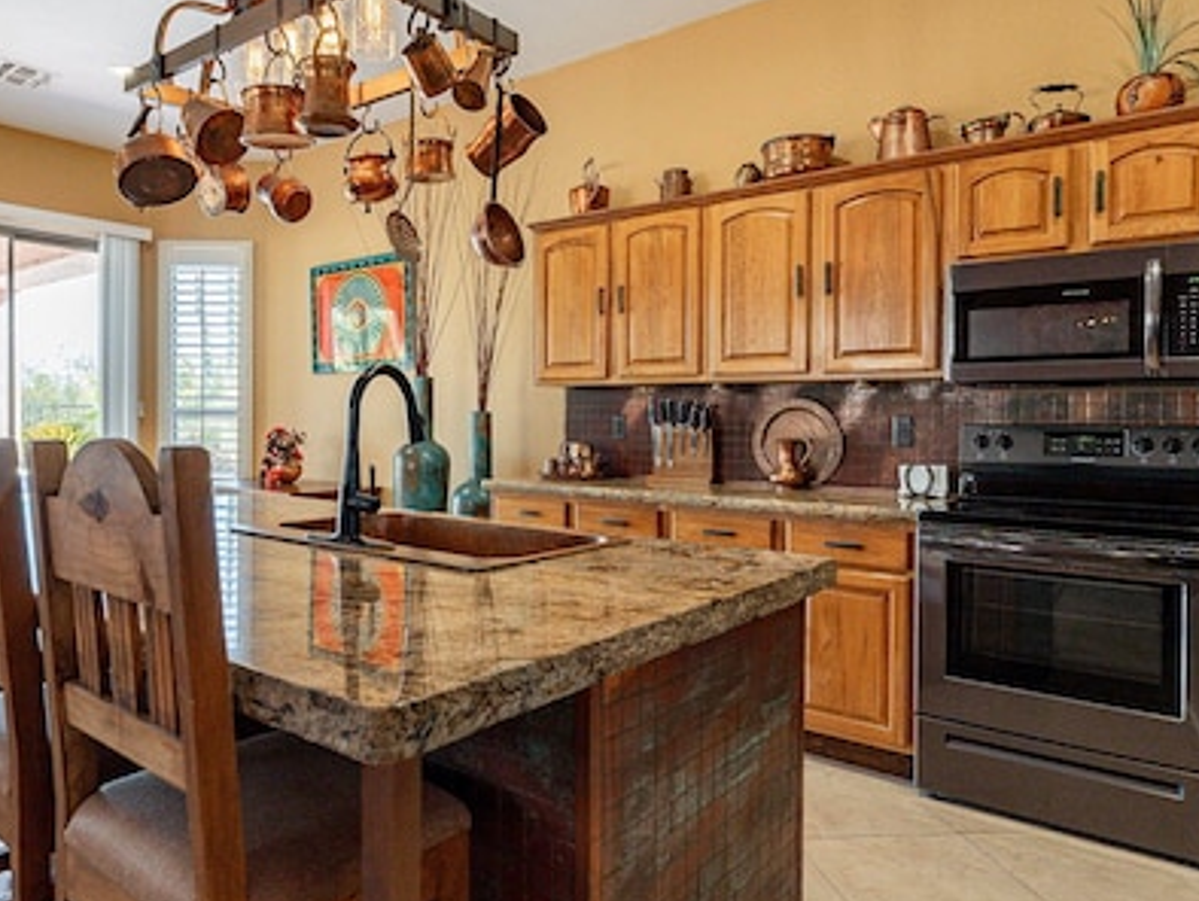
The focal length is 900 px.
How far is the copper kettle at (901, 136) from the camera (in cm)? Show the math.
Opposite edges: (872, 133), (931, 133)
Real span ≈ 21.0 cm
Span in the image = 931 - 872 = 59 px
Distance = focal length · real span / span in the image = 900 · 21.0 / 59 = 320.3 cm
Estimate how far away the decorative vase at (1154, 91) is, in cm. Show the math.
Opposite edges: (1114, 98), (1187, 87)
Real span ≈ 22.1 cm
Span in the image = √((1187 - 1114)² + (98 - 87)²) = 74 px
Distance = focal length · real span / span in the image = 900 · 22.1 / 74 = 268.8 cm
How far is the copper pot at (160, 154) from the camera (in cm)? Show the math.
Opposite edges: (148, 106), (148, 210)
Real span ≈ 25.3 cm
Span in the image = 210 - 106 = 104 px
Distance = focal length · real span / span in the image = 900 · 25.3 / 104 = 218.9 cm
